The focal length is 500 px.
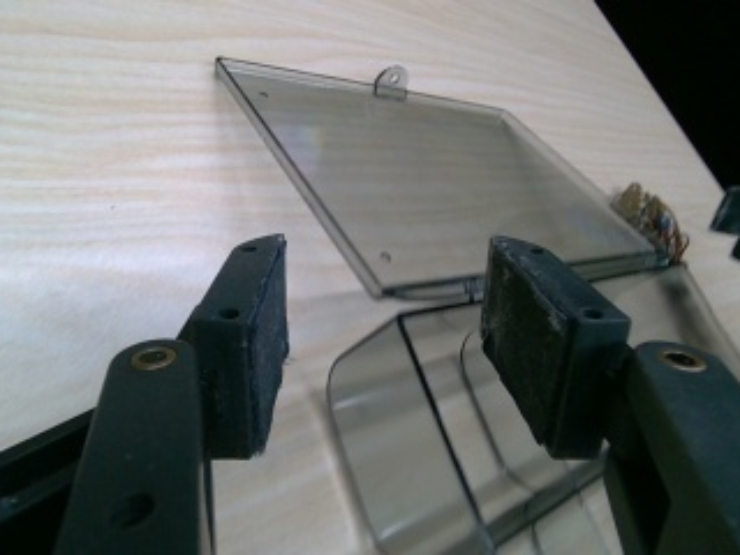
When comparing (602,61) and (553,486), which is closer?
(553,486)

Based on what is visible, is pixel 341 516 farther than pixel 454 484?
Yes

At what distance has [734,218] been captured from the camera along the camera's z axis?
25.0 cm

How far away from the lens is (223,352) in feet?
0.25

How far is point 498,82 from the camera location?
1.074 feet

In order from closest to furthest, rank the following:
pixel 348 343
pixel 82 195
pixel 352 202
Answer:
pixel 82 195 → pixel 348 343 → pixel 352 202

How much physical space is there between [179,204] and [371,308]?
7.3 cm

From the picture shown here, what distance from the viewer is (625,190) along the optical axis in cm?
34.0

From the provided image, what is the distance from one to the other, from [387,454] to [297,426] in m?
0.03

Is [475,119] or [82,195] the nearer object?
[82,195]

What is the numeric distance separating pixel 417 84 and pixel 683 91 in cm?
46.9

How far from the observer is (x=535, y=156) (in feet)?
0.96

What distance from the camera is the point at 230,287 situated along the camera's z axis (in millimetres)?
85

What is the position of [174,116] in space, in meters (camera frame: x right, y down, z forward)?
(-0.067, -0.055, 0.168)

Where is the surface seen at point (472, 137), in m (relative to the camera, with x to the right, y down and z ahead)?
(0.055, -0.075, 0.270)

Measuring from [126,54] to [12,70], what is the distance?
37mm

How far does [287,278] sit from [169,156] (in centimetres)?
5.5

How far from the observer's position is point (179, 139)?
0.540 ft

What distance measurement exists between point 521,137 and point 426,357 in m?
0.18

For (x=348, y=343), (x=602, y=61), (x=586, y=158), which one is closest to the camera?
(x=348, y=343)

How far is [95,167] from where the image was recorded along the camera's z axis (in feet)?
0.47

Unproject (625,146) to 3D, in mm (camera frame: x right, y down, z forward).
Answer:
(203, -104, 405)

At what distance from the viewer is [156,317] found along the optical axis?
134 millimetres
